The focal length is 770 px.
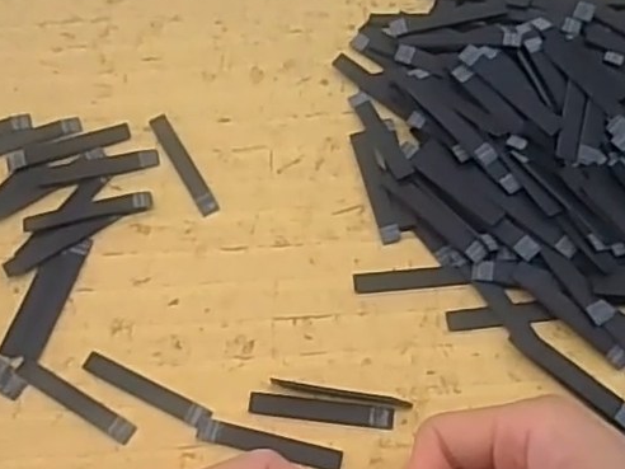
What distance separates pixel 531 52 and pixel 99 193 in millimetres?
221

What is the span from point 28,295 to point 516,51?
0.259m

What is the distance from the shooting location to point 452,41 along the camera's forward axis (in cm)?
39.3

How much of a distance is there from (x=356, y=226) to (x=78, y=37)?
0.624 feet

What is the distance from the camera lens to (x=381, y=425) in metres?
0.320

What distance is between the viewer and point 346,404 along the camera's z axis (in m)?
0.324

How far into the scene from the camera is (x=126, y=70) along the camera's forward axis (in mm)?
412

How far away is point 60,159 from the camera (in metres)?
0.386

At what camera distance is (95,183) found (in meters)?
0.379

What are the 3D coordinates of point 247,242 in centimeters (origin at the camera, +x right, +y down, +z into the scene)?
(-3.1, 0.4, 36.2)

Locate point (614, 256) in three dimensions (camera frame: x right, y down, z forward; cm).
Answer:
(13.1, 1.0, 33.5)

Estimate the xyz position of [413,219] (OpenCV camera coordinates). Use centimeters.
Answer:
(4.7, -0.7, 35.9)

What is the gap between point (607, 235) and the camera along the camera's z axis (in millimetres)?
338

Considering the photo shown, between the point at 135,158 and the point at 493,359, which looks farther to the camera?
the point at 135,158

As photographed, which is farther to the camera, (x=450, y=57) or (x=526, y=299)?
(x=450, y=57)

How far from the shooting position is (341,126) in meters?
0.388

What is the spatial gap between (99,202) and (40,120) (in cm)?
6.2

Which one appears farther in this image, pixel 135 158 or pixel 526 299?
pixel 135 158

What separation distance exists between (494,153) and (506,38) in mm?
65

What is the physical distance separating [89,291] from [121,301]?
0.016m

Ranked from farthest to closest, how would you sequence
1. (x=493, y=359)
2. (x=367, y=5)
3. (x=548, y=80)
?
(x=367, y=5), (x=548, y=80), (x=493, y=359)

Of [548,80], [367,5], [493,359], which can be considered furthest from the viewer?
[367,5]

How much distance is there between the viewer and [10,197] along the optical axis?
1.236 ft
